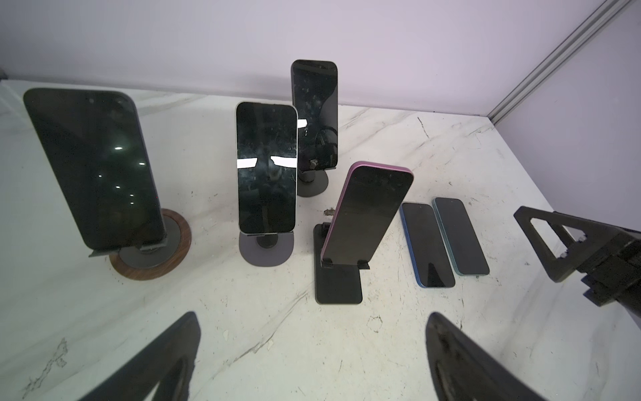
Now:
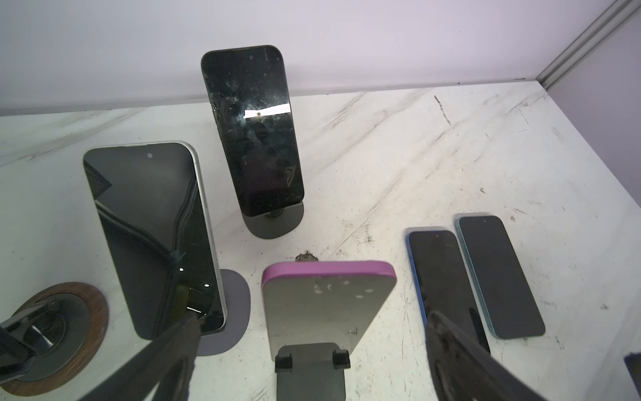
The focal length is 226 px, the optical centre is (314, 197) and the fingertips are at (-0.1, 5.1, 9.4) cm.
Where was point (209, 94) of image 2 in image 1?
[293, 85]
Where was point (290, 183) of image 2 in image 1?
[335, 152]
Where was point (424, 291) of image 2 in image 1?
[412, 240]
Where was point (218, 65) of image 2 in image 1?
[302, 68]
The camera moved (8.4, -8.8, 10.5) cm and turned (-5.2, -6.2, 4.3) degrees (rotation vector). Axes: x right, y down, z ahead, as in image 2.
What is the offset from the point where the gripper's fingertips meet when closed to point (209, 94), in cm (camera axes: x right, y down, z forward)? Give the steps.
Same point in image 1: (293, 85)
Lens distortion: small
With the camera's turn undone = (293, 85) rotated by (5.2, 6.2, -4.3) degrees = (308, 60)
Shift in x = 308 - 209 = 99 px
Pixels from centre = 308 - 314 = -6 px
Depth = (focal length × move right - pixels from centre × move ahead) / shift = (226 × 8.4 - (-6) × 10.5) / 99 = (1898.4 - (-63)) / 99 = 1961.4 / 99 = 19.8 cm
Right of the camera ≈ -9.2 cm
Down from the camera ≈ -8.4 cm
From the fingertips = (right, down, depth) - fingertips = (-9.2, -8.4, 19.8) - (-0.1, 5.1, 9.4) = (-9.1, -13.5, 10.4) cm
Between the fingers? no
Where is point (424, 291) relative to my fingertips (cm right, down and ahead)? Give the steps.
Same point in image 1: (412, 240)
Lens distortion: small
With the camera's turn undone = (412, 240) rotated by (5.2, 6.2, -4.3) degrees = (444, 212)
Shift in y = 212 - 291 = -79 px
Pixels from centre = 212 - 197 = 15 px
Depth = (focal length × move down - pixels from centre × move ahead) / shift = (226 × (-8.8) - 15 × 10.5) / (-79) = (-1988.8 - 157.5) / (-79) = -2146.3 / (-79) = 27.2 cm
Right of the camera ≈ 13.2 cm
Down from the camera ≈ 10.6 cm
From the fingertips = (right, down, depth) - fingertips = (13.2, 10.6, 27.2) - (-0.1, 5.1, 9.4) = (13.3, 5.5, 17.8) cm
Between the fingers? no
